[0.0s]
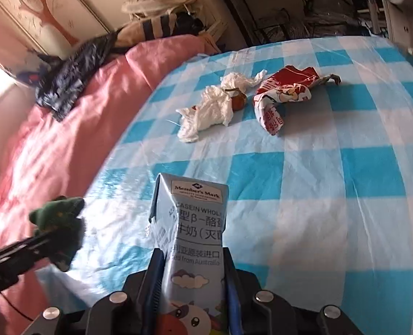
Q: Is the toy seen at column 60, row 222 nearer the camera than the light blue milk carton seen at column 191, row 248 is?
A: No.
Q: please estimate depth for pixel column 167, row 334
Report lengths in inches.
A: Approximately 2.6 inches.
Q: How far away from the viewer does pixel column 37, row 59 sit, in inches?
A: Approximately 41.8 inches.
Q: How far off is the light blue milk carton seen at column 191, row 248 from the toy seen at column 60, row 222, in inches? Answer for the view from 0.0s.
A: Approximately 5.3 inches.
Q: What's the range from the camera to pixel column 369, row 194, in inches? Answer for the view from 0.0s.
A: Approximately 5.5 inches.
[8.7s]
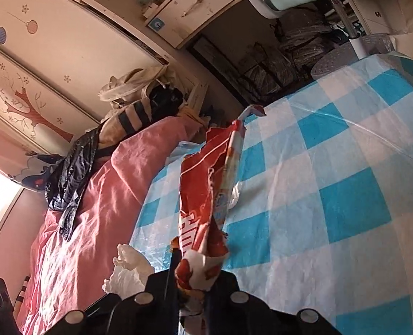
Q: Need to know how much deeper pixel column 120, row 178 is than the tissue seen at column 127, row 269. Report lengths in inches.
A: Approximately 15.2 inches.
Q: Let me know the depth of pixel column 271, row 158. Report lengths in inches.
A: Approximately 10.4 inches.
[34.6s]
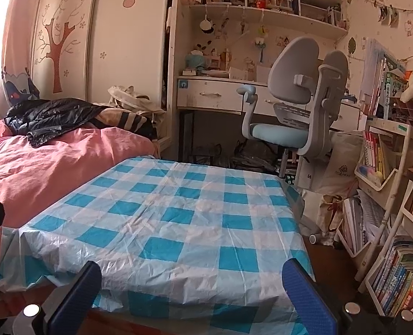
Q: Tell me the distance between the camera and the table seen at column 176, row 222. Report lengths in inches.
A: Approximately 15.2 inches.
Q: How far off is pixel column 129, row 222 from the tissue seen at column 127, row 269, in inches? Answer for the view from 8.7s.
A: Approximately 10.3 inches.
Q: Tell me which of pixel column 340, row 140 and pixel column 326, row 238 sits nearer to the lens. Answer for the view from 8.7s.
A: Pixel column 326, row 238.
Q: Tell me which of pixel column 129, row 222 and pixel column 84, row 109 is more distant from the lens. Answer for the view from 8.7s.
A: Pixel column 84, row 109.
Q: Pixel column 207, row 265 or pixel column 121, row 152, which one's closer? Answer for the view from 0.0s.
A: Pixel column 207, row 265.
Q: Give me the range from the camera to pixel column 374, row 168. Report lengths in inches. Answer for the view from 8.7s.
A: Approximately 6.0 inches.
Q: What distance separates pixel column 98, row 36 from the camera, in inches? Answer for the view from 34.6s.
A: Approximately 50.4 inches.
